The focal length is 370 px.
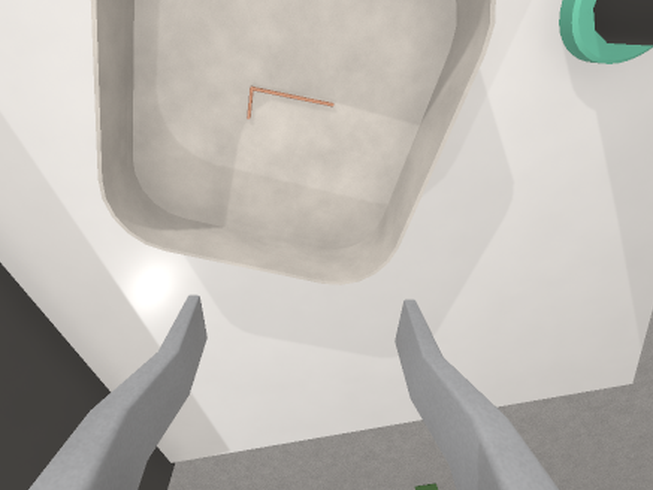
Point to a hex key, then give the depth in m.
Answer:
(281,94), 0.328 m

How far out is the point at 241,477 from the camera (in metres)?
2.069

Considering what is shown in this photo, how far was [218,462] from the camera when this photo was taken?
1984 millimetres

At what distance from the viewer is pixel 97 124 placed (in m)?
0.273

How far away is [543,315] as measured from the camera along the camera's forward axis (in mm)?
483

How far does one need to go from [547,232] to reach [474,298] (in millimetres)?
109

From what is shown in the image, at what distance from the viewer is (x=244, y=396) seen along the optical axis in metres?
0.535

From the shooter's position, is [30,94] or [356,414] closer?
[30,94]

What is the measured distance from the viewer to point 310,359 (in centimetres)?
50.2

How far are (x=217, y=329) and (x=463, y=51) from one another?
0.399 meters

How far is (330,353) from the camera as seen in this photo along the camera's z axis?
0.498m

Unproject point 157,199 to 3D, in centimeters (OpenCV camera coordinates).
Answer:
(-17.6, -4.7, 37.1)

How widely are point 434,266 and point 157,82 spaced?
343mm

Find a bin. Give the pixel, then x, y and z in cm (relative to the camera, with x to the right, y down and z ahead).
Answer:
(290, 151), at (-3.5, -9.0, 35.6)

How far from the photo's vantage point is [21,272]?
40.9 cm

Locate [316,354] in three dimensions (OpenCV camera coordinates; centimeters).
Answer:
(-1.5, 15.2, 49.8)

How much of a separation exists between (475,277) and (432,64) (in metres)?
0.244
